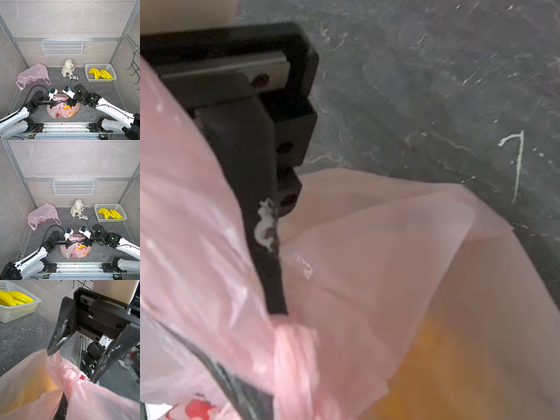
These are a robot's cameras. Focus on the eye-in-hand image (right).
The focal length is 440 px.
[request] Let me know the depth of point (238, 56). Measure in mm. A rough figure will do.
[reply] Approx. 127mm.
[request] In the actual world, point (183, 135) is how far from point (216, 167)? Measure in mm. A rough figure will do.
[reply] Approx. 9mm.
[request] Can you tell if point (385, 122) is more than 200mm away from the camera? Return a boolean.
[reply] True
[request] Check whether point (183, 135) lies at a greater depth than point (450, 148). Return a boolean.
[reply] False
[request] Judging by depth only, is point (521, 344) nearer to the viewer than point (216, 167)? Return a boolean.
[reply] False
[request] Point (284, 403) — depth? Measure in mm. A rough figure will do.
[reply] Approx. 90mm.
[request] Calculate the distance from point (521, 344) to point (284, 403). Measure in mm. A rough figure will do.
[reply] Approx. 254mm.
